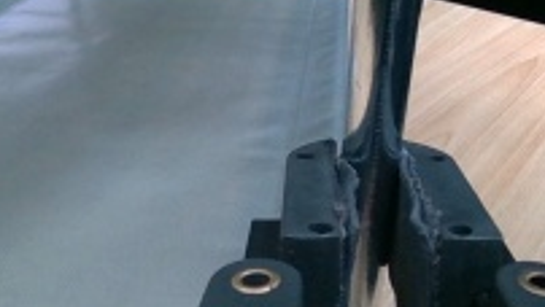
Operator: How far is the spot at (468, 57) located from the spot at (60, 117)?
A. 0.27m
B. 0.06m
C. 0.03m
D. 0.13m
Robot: A. 0.27m
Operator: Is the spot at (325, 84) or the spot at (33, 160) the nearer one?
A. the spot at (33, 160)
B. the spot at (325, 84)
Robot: A. the spot at (33, 160)
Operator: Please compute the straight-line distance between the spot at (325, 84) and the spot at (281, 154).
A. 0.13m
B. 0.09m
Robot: B. 0.09m
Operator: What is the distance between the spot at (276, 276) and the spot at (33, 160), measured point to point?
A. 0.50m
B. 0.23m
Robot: B. 0.23m
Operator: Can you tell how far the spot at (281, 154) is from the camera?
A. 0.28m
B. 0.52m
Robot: A. 0.28m
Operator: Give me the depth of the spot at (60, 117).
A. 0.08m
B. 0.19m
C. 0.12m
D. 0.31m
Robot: D. 0.31m
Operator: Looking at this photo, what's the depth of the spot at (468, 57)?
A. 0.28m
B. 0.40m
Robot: B. 0.40m
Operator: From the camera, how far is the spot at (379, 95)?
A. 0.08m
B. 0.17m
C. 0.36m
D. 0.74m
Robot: A. 0.08m
